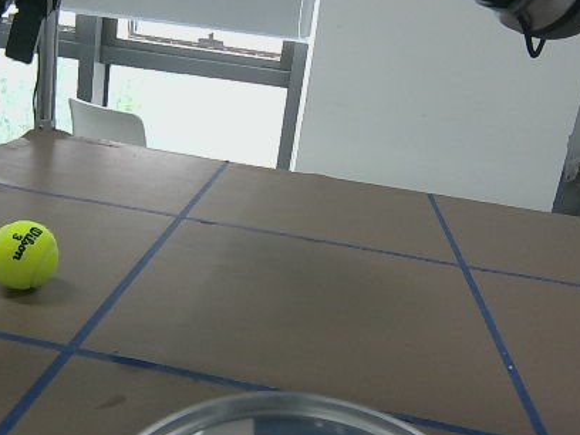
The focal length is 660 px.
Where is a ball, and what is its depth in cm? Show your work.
Location: (22, 253)
Edges: (22, 221), (22, 289)
Apparent size = 289 - 221 = 68 px
Physical size ≈ 6.8 cm
Depth = focal length · physical size / apparent size = 660 · 6.8 / 68 = 66.0 cm
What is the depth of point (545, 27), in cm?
60.1
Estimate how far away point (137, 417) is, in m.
0.492
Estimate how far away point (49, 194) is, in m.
0.965
